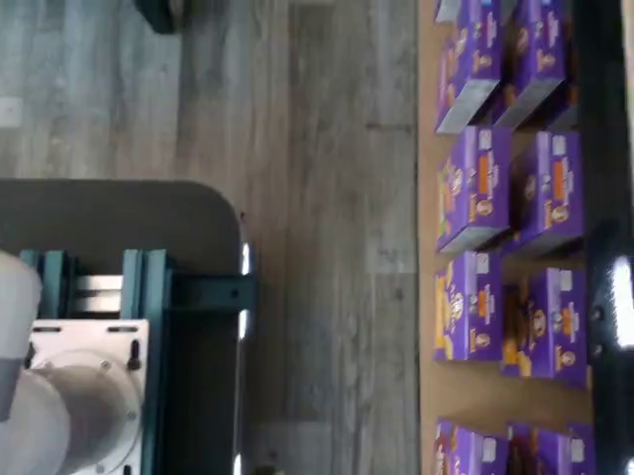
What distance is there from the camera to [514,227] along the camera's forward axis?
86.3 cm

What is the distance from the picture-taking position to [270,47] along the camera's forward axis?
3.603ft

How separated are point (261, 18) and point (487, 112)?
454mm

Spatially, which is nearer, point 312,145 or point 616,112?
point 616,112

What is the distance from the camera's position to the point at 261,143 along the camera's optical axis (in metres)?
1.06

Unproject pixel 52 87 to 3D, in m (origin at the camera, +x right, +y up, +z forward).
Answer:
(-0.490, 0.288, 1.079)

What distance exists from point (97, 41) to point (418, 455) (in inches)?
36.09

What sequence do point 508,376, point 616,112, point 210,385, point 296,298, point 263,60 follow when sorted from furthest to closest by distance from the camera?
point 263,60 → point 296,298 → point 508,376 → point 210,385 → point 616,112

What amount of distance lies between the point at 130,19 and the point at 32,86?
214 millimetres

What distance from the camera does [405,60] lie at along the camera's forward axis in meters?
1.10

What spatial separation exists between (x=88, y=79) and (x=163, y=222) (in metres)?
0.54

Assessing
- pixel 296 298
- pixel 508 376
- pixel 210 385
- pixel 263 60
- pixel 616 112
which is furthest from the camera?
pixel 263 60

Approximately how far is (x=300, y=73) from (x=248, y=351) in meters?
0.51

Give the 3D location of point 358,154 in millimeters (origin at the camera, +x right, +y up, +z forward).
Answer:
(58, 167, 1063)

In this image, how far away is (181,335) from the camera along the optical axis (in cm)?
67.2

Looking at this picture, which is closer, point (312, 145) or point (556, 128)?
point (556, 128)

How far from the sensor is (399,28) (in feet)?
3.63

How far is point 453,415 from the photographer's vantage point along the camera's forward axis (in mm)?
909

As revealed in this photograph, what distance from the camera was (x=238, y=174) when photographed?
105.1 centimetres

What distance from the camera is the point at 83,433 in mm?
478

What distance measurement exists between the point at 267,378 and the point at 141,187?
426 mm

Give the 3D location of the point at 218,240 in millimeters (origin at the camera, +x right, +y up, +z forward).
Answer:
(-124, 8, 689)
